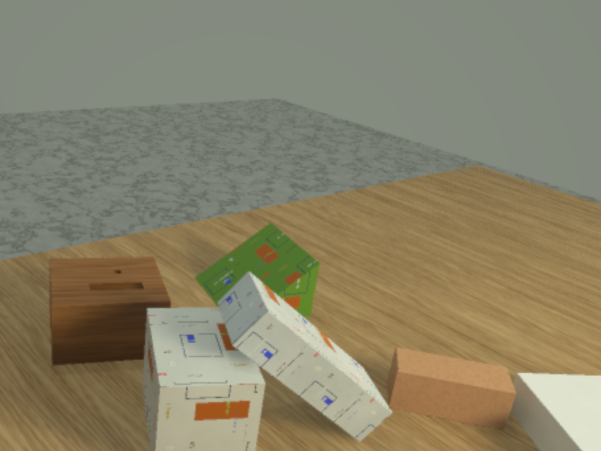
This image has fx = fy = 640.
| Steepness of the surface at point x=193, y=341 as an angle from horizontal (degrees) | 0° |
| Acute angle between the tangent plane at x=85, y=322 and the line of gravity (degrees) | 0° |
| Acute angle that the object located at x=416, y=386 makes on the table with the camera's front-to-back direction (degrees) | 88° |
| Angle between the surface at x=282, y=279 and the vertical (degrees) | 55° |
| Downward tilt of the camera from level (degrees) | 21° |
